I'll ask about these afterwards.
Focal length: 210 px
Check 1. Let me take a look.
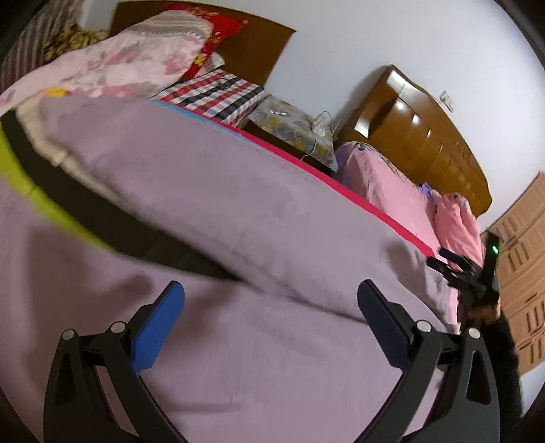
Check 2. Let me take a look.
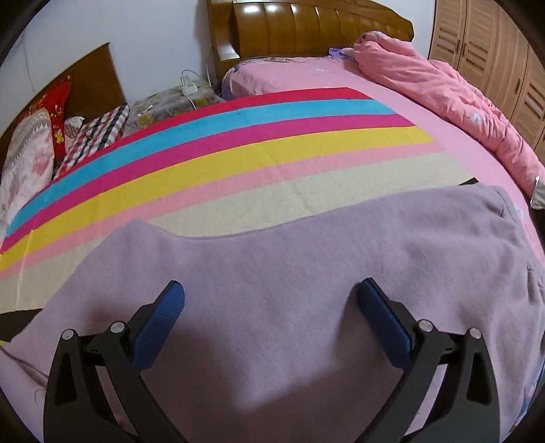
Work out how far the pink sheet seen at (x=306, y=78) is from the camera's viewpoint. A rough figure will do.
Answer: 0.67 meters.
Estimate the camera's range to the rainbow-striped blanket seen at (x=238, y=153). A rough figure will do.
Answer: 0.20 meters.
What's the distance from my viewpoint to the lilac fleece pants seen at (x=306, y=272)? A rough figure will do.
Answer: 0.12 meters.
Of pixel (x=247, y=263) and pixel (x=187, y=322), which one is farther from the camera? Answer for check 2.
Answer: Pixel (x=247, y=263).
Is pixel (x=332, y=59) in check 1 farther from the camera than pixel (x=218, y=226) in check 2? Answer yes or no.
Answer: Yes.
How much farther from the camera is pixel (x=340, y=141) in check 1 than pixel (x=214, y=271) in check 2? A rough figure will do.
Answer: 1.14 meters.
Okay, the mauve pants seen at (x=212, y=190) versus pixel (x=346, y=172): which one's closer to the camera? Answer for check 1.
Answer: The mauve pants seen at (x=212, y=190).
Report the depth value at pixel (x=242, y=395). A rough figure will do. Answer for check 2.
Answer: 0.08 meters.
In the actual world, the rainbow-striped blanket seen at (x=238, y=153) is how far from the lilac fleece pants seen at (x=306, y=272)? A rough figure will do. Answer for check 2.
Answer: 0.14 meters.
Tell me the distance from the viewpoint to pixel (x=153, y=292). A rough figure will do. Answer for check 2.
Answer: 0.11 meters.
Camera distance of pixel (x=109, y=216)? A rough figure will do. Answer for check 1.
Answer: 0.16 meters.
